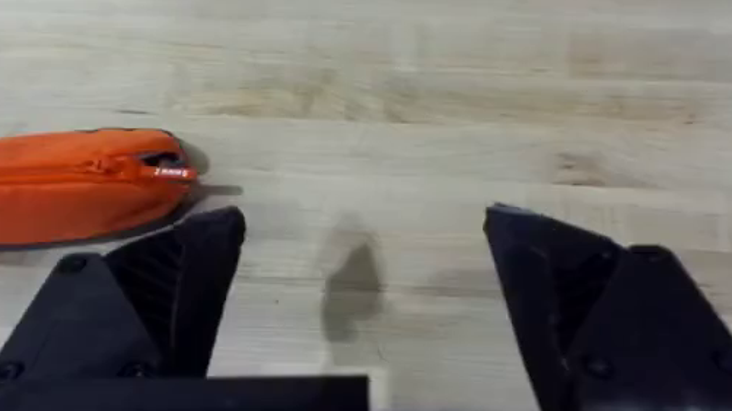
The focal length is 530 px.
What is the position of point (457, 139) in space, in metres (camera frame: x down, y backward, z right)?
(-0.054, -0.429, 0.073)

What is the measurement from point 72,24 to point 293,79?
21.0 centimetres

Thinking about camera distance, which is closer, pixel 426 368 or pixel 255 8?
pixel 426 368

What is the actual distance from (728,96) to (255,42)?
38.9 centimetres

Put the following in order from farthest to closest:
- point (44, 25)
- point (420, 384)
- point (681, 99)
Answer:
point (44, 25) → point (681, 99) → point (420, 384)

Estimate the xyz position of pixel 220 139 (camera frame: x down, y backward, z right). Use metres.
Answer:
(-0.055, -0.439, -0.120)

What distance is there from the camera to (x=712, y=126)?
0.42 metres

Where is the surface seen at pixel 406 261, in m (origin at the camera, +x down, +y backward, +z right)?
(0.043, -0.412, 0.031)

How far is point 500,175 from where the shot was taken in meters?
0.42

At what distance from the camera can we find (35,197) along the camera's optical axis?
0.35 meters

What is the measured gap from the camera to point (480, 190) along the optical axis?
1.377 ft

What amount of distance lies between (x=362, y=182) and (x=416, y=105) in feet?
0.26

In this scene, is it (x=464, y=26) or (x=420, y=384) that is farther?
(x=464, y=26)

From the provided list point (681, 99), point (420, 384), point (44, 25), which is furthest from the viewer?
point (44, 25)

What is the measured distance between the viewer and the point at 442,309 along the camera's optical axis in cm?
40.4

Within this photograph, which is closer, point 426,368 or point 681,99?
point 426,368

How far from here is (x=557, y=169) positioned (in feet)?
1.38

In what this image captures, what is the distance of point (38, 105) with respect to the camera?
1.485 feet

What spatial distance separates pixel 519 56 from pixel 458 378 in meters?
0.26

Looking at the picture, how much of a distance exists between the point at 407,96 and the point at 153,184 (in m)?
0.21

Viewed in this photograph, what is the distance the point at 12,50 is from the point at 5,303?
0.22 metres

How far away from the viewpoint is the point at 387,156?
0.43 meters

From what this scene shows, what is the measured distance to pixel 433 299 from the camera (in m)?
0.41
